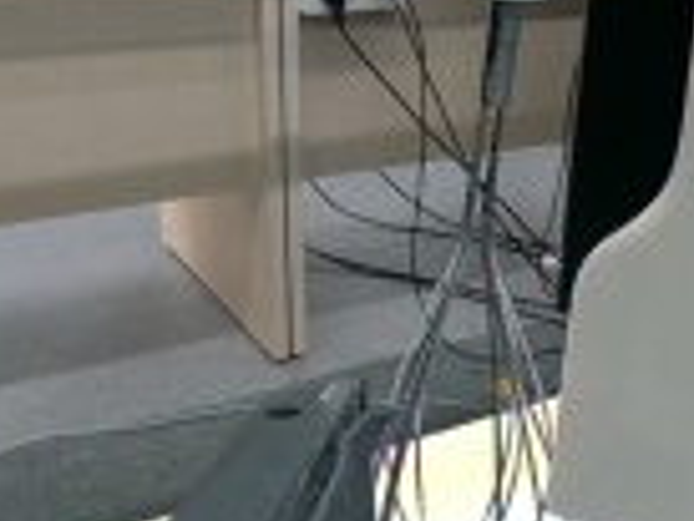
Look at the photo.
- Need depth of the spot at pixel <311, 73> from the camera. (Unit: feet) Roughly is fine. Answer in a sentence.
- The spot at pixel <311, 73> sits about 6 feet away.
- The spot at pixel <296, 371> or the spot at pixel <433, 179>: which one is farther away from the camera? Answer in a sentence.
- The spot at pixel <433, 179> is deeper.
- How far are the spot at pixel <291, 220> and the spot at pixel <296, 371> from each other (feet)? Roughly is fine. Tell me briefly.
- Approximately 1 foot.
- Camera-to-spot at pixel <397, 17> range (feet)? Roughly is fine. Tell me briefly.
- About 6 feet from the camera.
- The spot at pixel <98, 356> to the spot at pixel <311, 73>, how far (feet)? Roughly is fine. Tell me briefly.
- About 2 feet.
